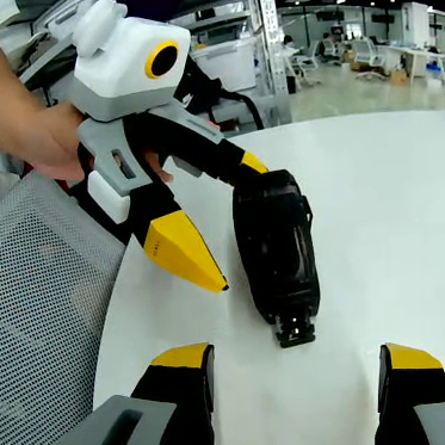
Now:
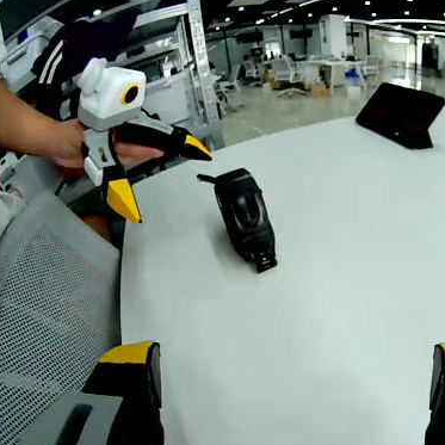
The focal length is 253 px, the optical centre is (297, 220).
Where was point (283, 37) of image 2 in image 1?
[364, 19]
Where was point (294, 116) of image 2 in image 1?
[371, 100]
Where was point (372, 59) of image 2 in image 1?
out of view
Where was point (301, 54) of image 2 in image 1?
[382, 38]
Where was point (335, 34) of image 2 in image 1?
[418, 23]
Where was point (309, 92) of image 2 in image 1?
[389, 78]
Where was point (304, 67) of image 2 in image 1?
[385, 52]
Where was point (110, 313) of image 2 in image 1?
[94, 328]
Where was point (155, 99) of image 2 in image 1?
[219, 63]
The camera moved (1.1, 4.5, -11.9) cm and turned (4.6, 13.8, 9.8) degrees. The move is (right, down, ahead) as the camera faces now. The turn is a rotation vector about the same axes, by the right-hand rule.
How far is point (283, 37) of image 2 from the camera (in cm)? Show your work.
Same point in image 1: (364, 19)
Lens distortion: too large to triangulate
Estimated depth ~ 479.0 cm
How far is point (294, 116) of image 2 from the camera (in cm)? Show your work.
Same point in image 1: (371, 100)
Lens distortion: too large to triangulate
Estimated depth ~ 302.9 cm
